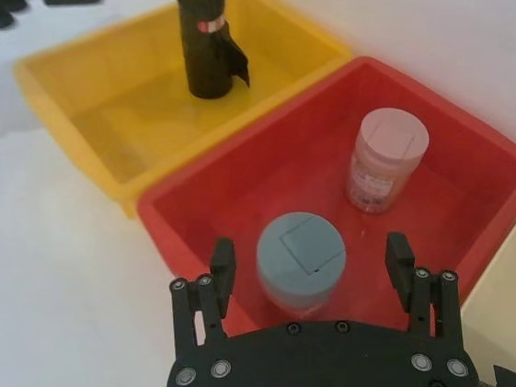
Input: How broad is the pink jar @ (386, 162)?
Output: 4.6 cm
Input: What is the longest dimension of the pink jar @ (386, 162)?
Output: 8.7 cm
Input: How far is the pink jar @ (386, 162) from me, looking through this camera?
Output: 25.0 cm
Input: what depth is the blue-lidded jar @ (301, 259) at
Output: 19.4 cm
